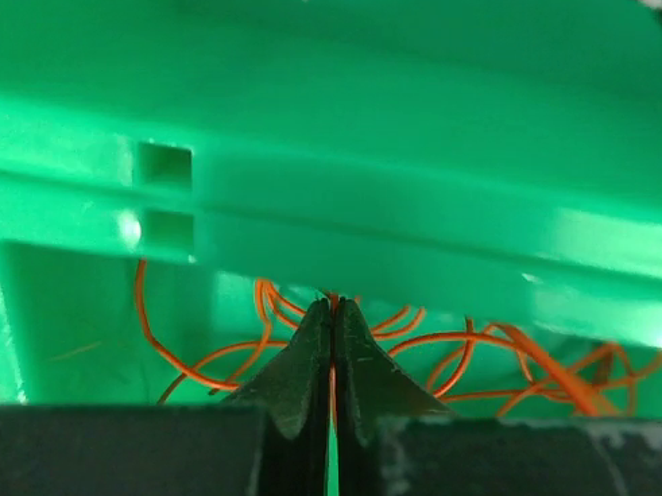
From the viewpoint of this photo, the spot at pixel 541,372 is 174 mm away.
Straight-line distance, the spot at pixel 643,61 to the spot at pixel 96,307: 136 mm.
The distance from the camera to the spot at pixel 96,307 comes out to 107 mm.
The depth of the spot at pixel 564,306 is 71 mm.
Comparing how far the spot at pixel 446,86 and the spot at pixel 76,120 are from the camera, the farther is the spot at pixel 446,86.
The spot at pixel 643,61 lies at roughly 124 mm from the camera.
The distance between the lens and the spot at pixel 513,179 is 64 mm.
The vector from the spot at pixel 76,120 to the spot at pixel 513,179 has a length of 54 mm.
